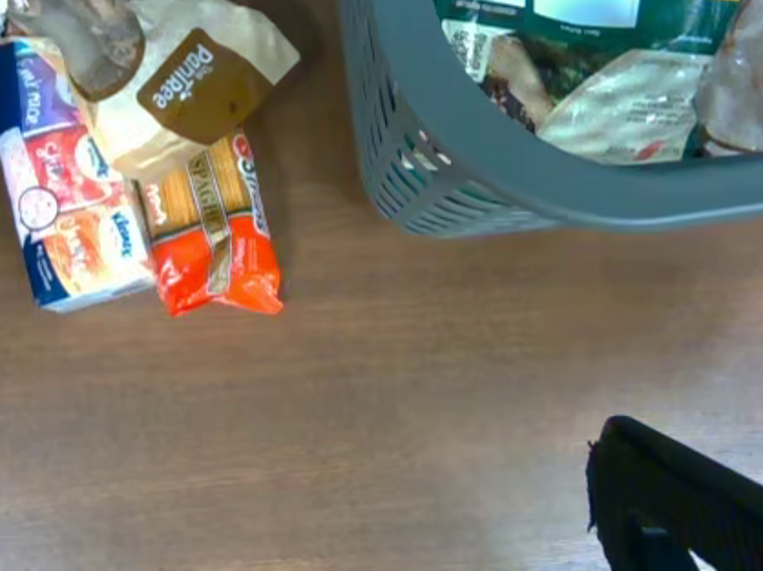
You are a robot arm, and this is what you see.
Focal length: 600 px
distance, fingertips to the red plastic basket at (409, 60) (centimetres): red plastic basket not found
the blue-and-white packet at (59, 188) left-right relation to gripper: left
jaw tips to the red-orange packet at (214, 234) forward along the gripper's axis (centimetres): 27.9
